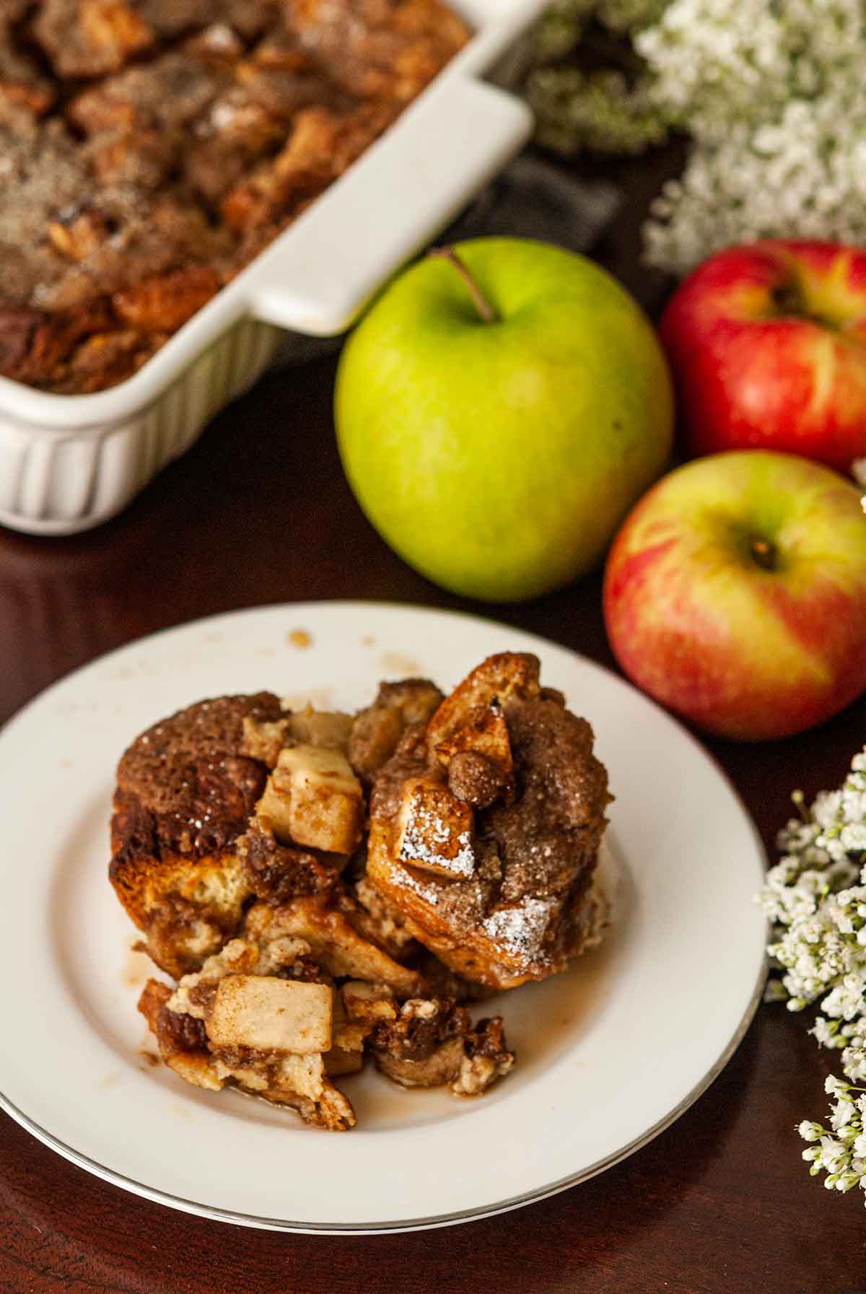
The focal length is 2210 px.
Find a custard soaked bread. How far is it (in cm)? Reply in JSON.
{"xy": [355, 879], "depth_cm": 45.7}
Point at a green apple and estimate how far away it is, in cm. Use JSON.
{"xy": [501, 414], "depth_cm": 52.2}
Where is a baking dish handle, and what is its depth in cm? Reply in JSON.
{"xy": [387, 206], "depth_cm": 55.5}
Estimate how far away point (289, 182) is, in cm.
58.2
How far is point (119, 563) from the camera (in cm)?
56.0
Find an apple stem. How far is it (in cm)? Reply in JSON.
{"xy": [469, 282], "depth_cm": 52.8}
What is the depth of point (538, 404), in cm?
52.1
